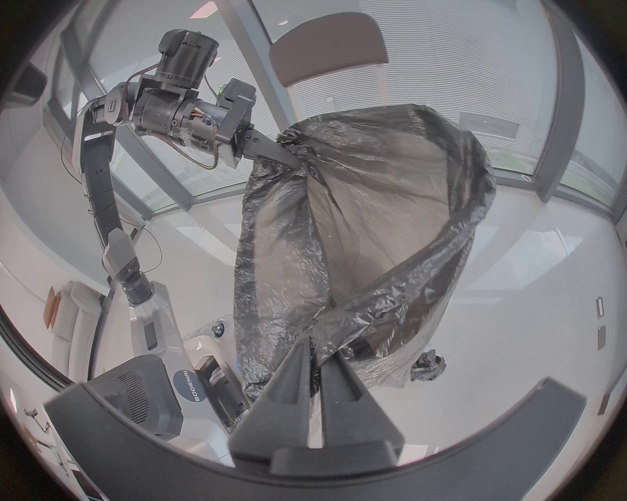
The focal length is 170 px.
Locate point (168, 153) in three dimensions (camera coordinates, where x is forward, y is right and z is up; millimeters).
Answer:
(1074, -1268, 868)

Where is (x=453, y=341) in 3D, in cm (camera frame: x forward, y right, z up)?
(41.4, 47.3, -30.3)

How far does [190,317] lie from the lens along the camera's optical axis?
824 millimetres

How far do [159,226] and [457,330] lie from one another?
2.863 m

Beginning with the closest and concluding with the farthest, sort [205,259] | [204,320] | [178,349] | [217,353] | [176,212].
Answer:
[178,349] → [217,353] → [204,320] → [205,259] → [176,212]

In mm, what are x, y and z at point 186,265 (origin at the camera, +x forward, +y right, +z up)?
(1077, -941, -110)

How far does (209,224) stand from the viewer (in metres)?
1.223

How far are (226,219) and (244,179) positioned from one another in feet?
1.189

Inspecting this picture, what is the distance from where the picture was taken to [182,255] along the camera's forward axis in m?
1.159

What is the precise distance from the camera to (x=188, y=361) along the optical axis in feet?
0.945

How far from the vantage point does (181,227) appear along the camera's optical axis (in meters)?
1.413

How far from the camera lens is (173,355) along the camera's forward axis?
0.900ft

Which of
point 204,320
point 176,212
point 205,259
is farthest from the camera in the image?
point 176,212

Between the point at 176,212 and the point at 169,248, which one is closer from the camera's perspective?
the point at 169,248

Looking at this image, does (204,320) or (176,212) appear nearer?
(204,320)

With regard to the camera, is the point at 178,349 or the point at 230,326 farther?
the point at 230,326

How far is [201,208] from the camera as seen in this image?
1.440 metres

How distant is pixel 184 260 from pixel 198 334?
0.946 metres

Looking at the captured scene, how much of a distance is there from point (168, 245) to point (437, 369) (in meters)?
2.060

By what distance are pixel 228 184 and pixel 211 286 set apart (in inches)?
36.10

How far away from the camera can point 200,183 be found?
53.72 inches

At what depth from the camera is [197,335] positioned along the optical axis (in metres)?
0.441

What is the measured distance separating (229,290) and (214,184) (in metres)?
1.084
